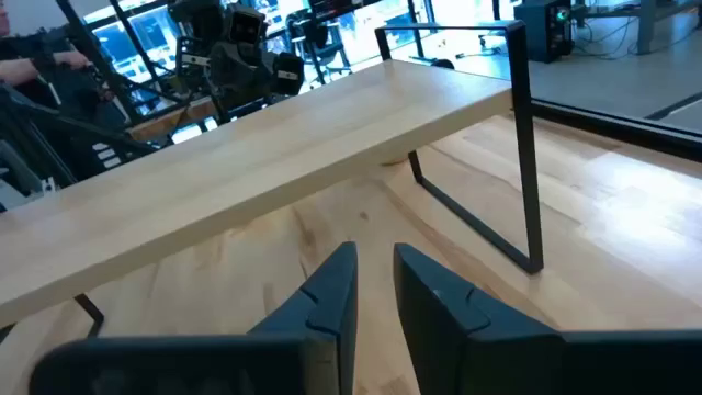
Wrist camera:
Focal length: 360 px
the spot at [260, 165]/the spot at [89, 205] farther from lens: The spot at [89, 205]
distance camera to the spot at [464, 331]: 0.06 m
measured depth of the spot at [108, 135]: 0.65 m
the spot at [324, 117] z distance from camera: 0.25 m
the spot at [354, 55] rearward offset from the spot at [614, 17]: 1.61 m
